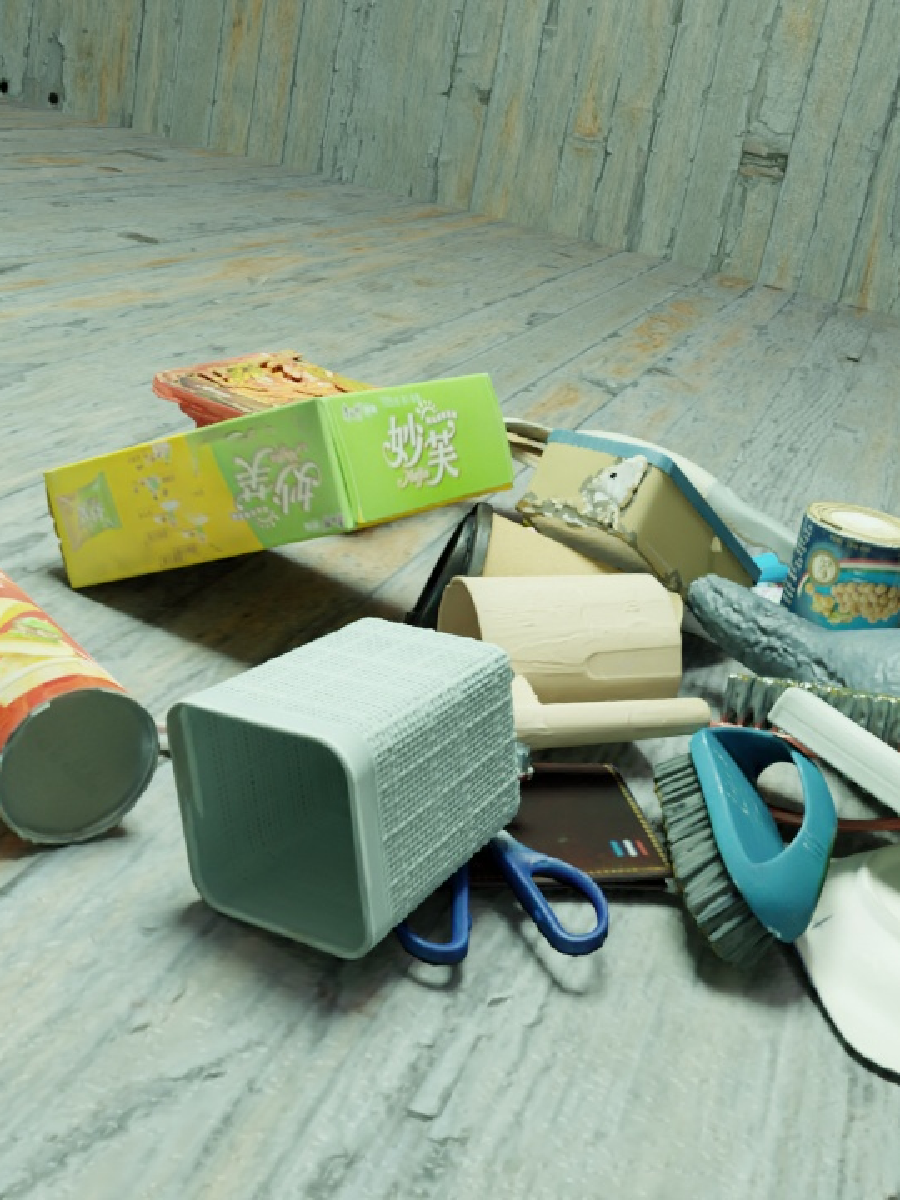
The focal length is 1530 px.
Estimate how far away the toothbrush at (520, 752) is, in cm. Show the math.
Opposite edges: (156, 738), (533, 764)
Physical size parallel to the image plane ≈ 16.7 cm
Size in the image = sqrt((533 - 156)^2 + (764 - 738)^2) = 378 px
Distance from the camera = focal length * physical size / size in the image = 1530 * 16.7 / 378 = 67.6 cm
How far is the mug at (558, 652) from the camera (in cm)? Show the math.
Opposite edges: (436, 628), (682, 612)
Physical size parallel to the image plane ≈ 12.1 cm
Size in the image = sqrt((682 - 436)^2 + (628 - 612)^2) = 247 px
Distance from the camera = focal length * physical size / size in the image = 1530 * 12.1 / 247 = 75.0 cm
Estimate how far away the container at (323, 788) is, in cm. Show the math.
Opposite edges: (175, 788), (519, 788)
Physical size parallel to the image plane ≈ 13.4 cm
Size in the image = 519 - 175 = 344 px
Distance from the camera = focal length * physical size / size in the image = 1530 * 13.4 / 344 = 59.6 cm
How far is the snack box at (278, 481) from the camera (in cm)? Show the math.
Opposite edges: (52, 526), (503, 428)
Physical size parallel to the image plane ≈ 25.6 cm
Size in the image = sqrt((503 - 52)^2 + (526 - 428)^2) = 462 px
Distance from the camera = focal length * physical size / size in the image = 1530 * 25.6 / 462 = 84.8 cm
